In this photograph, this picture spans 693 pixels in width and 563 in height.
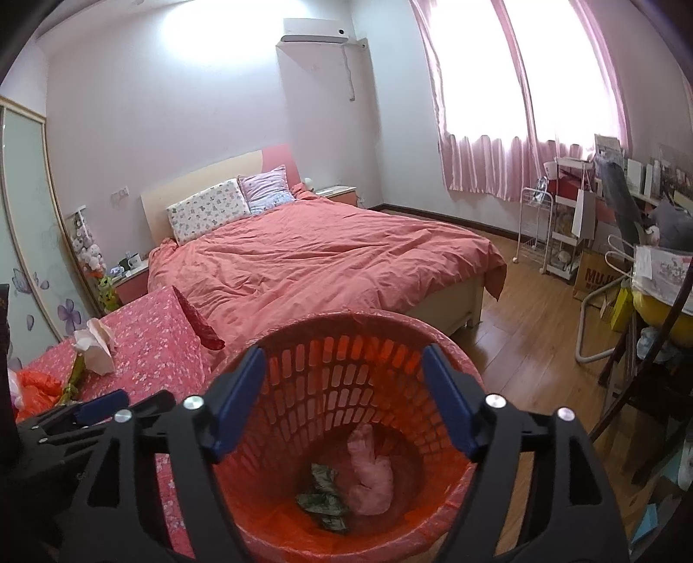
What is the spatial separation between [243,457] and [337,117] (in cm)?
300.0

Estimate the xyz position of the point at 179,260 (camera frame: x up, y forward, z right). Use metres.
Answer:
(0.152, 1.490, -1.076)

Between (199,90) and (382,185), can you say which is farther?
(382,185)

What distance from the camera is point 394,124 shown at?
2.481 m

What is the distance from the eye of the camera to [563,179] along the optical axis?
1.089 meters

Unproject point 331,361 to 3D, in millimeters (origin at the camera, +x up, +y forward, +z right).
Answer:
(-102, 338, -18)

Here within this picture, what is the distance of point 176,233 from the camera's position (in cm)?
178.0

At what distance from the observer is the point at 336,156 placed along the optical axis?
2.646 metres

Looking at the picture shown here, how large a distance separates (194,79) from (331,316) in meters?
2.650

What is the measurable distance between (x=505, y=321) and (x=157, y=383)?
4.653 feet

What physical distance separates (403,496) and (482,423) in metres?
0.352

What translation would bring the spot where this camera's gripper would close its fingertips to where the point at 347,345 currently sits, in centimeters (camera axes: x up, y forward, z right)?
(-4.1, 19.8, 0.2)

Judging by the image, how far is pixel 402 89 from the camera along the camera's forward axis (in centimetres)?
215.7

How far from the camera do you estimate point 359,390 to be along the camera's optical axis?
359mm

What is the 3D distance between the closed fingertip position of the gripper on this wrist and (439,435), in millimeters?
220

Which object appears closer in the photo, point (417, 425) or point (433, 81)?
point (417, 425)

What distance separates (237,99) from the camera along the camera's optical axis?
1886 mm

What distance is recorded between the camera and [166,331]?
1.070 ft

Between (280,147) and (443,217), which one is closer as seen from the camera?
(280,147)

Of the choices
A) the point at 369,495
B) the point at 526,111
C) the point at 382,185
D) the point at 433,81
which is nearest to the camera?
the point at 369,495

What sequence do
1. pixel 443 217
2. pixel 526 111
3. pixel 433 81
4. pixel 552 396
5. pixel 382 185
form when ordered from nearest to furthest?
pixel 552 396 < pixel 526 111 < pixel 433 81 < pixel 443 217 < pixel 382 185

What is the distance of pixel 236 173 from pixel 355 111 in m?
1.530

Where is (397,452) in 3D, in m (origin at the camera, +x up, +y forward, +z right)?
(-0.266, 0.352, 0.082)

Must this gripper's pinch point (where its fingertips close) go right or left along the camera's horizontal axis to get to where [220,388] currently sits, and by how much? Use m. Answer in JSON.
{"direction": "left", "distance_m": 0.047}

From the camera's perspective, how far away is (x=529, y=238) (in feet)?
5.761

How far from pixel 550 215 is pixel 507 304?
65.9cm

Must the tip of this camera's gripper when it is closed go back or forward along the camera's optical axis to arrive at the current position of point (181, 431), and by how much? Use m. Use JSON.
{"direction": "back", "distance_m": 0.071}
